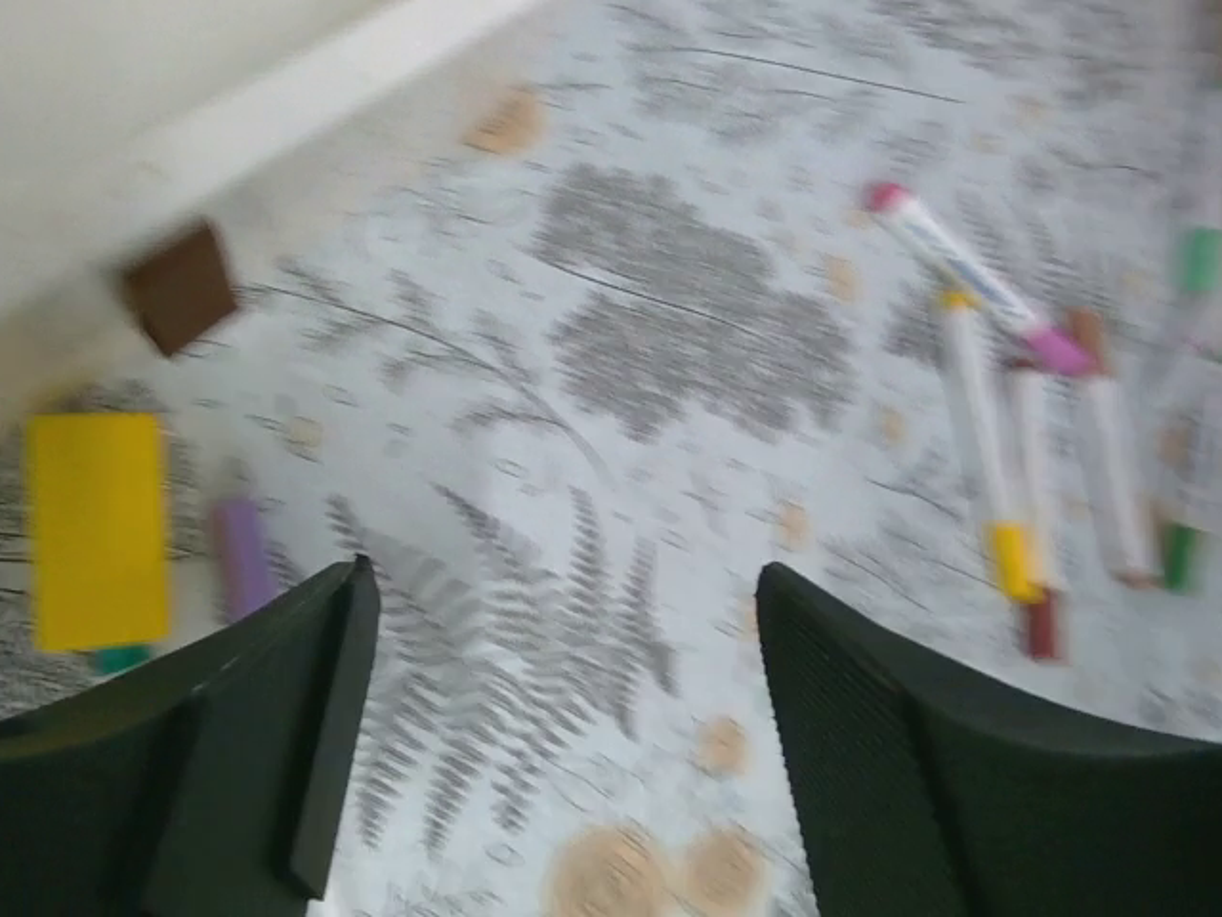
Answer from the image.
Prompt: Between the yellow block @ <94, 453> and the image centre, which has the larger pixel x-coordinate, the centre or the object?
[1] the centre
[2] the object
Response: [1]

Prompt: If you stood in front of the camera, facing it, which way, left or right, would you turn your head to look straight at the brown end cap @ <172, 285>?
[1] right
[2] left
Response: [1]

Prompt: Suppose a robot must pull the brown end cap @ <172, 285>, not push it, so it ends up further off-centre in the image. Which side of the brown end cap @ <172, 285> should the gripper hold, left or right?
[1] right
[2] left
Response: [2]

